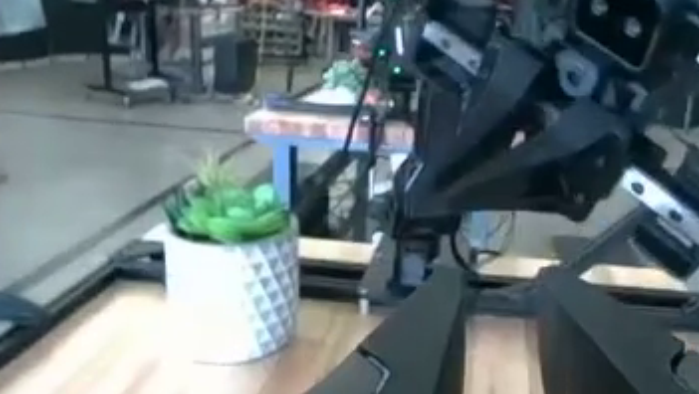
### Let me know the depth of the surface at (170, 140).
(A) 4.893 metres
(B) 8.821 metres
A

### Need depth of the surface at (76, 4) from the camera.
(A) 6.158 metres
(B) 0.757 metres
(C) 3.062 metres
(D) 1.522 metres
A

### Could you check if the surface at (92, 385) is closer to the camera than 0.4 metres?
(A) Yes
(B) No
B

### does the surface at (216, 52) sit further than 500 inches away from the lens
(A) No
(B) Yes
A

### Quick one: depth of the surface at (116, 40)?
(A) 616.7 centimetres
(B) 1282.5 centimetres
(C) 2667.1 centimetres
A

